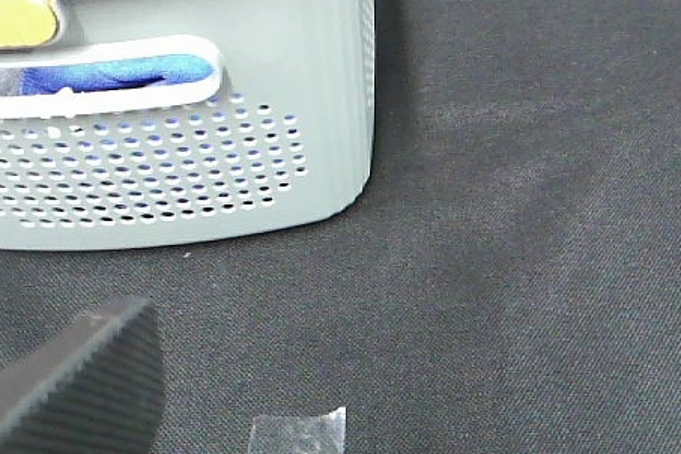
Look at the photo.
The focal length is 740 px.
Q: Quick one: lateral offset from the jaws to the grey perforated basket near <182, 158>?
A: 11.5cm left.
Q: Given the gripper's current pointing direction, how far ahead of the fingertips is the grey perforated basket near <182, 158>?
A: 22.8cm.
